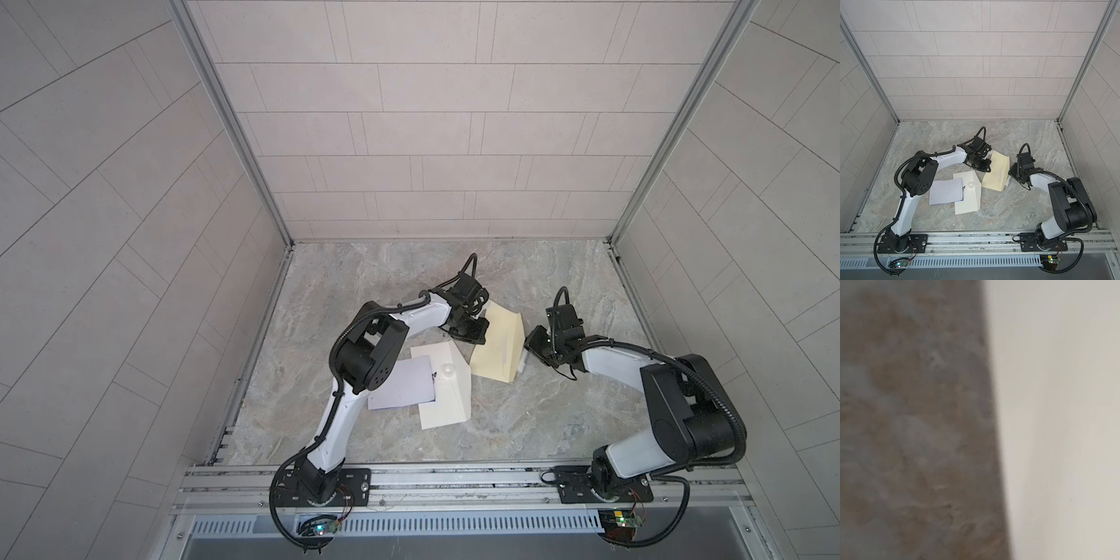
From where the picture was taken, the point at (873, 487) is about 76 mm away.
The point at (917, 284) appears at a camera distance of 82 mm.
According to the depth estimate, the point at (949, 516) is 80 mm from the camera.
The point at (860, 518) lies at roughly 74 mm from the camera.
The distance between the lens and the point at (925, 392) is 80 mm.
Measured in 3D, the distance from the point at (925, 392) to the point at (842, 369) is 15 mm.
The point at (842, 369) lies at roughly 76 mm from the camera.
